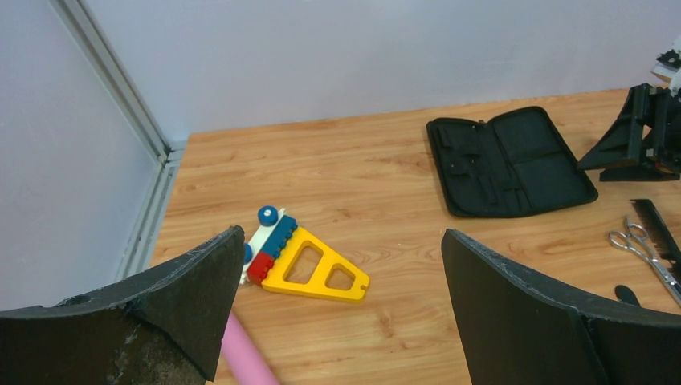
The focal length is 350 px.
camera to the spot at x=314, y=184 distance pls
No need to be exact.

23 inches

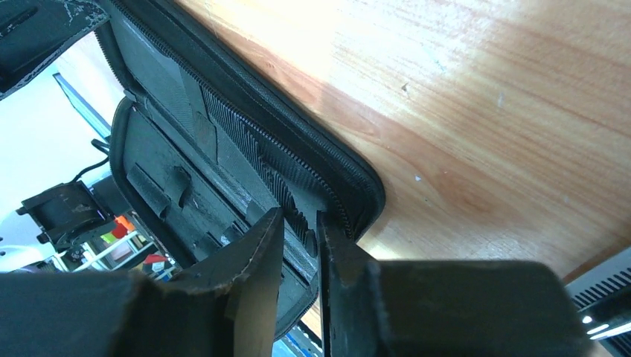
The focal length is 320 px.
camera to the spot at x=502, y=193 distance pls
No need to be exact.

3 inches

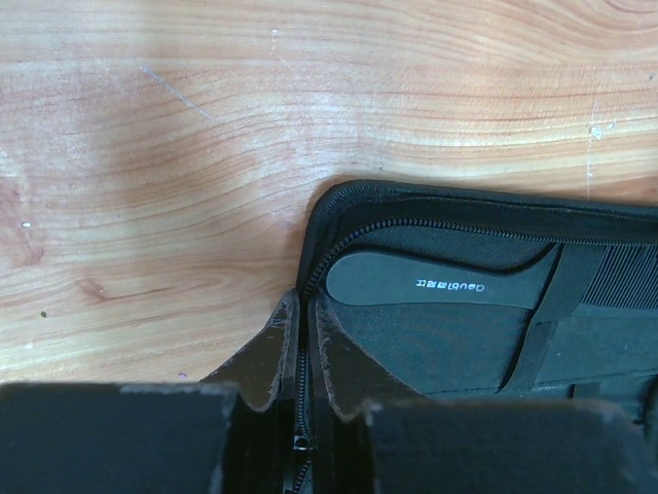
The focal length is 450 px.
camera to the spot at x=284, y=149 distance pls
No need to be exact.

5 inches

